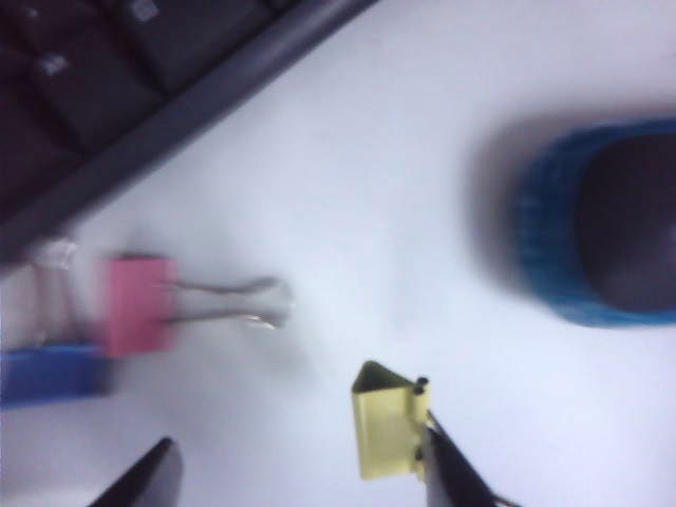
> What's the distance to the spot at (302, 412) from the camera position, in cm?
13.9 centimeters
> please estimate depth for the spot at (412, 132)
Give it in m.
0.137 meters
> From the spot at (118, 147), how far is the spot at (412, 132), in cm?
7.7 centimeters
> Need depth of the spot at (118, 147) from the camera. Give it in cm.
11.4 centimeters
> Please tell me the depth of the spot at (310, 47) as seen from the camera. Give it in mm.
122 millimeters
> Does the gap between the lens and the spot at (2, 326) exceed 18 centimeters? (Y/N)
N
